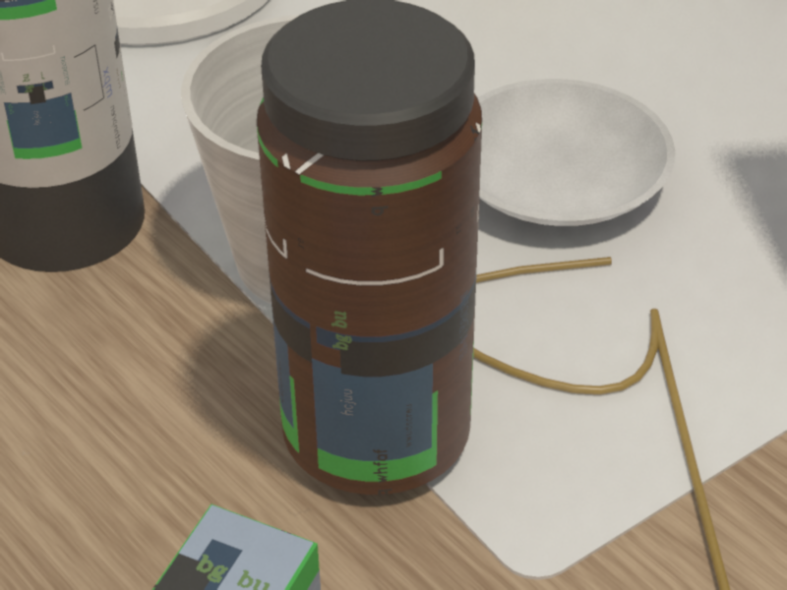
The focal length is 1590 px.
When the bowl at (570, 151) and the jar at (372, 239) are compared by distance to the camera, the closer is the jar.
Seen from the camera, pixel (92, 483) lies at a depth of 503mm.
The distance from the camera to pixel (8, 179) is 546mm.
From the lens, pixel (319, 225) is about 417mm away.
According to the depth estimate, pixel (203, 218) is 593mm from the camera.
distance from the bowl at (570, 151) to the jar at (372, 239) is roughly 214mm
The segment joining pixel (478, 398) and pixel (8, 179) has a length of 178mm.
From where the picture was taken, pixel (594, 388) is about 524mm away.
